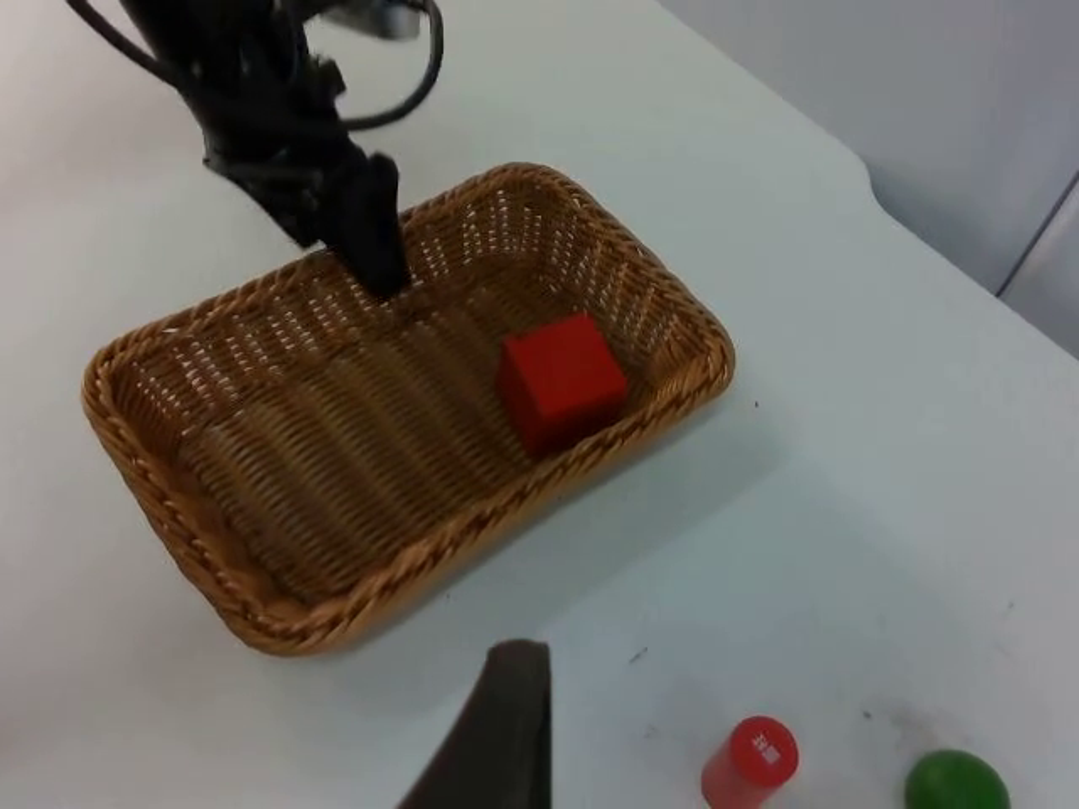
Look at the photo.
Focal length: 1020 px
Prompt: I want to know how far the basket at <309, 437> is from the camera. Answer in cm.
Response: around 54.4 cm

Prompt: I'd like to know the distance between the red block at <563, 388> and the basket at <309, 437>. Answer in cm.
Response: around 14.0 cm

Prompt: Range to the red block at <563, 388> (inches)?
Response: around 20.1 in

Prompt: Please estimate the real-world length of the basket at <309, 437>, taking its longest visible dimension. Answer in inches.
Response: around 11.5 in

